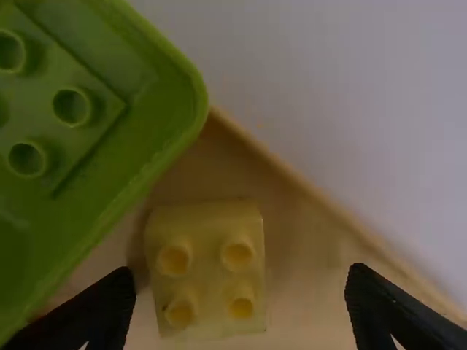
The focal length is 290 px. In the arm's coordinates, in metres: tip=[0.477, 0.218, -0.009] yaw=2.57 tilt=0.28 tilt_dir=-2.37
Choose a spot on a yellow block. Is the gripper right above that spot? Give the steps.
Yellow block: pixel (208, 270)
Where the gripper would land: (241, 281)
Offset right in the picture ~ -0.011 m
Offset up in the picture ~ 0.011 m
Picture right, in the arm's axes = (cos(yaw), sin(yaw)) = (cos(2.57), sin(2.57)) = (-0.841, 0.541)
Picture up, in the arm's axes = (-sin(yaw), cos(yaw)) = (-0.541, -0.841)
Move = offset right * picture right + offset up * picture up = -0.011 * (-0.841, 0.541) + 0.011 * (-0.541, -0.841) = (0.003, -0.015) m
Target = tip + move = (0.477, 0.218) + (0.003, -0.015) = (0.480, 0.203) m
Length of the move = sqrt(0.003**2 + (-0.015)**2) = 0.015 m
Lined up (within 0.02 m)? 0.015 < 0.02, so yes
